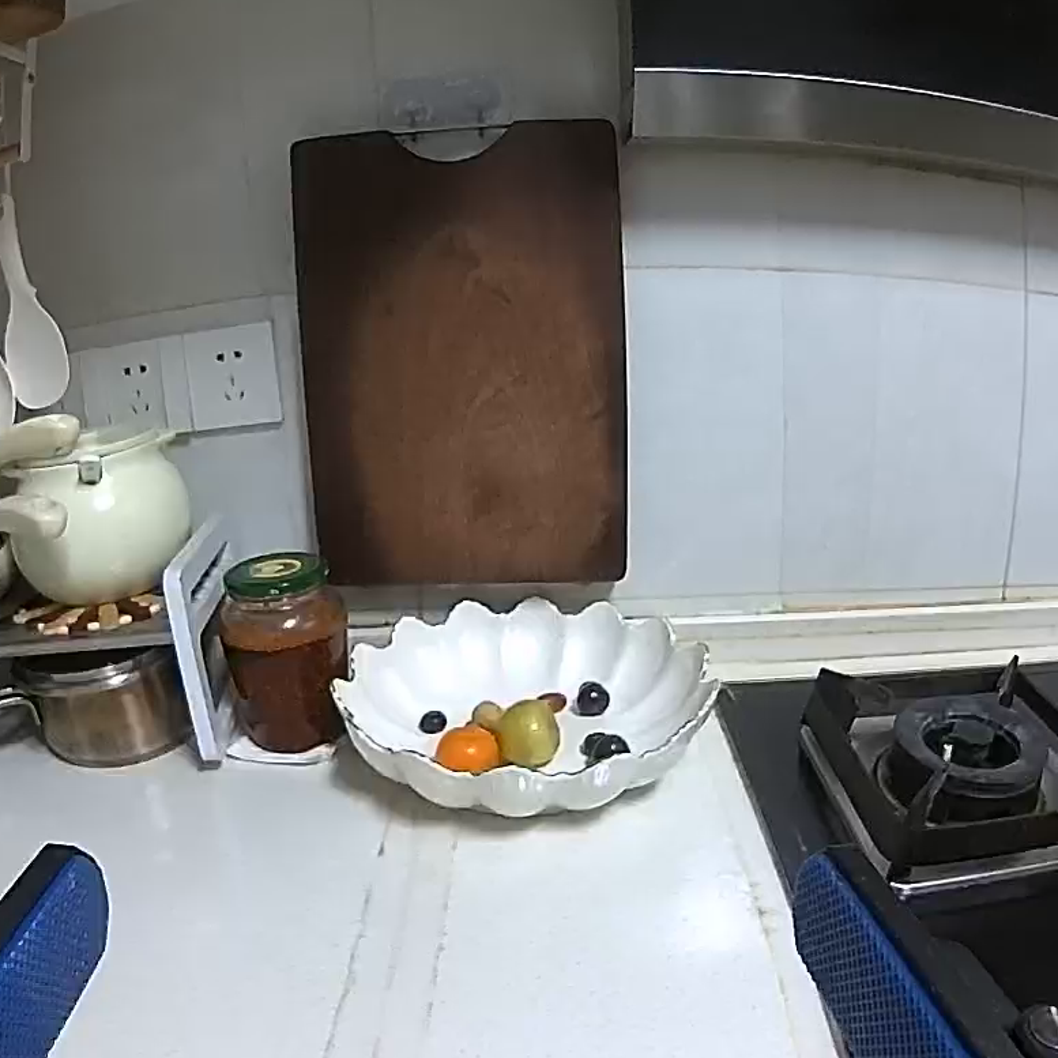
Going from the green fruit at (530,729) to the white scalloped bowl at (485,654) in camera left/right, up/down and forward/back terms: 0.025 meters left, 0.046 meters up and 0.144 meters forward.
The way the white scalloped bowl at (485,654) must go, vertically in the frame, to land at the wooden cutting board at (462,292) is up.
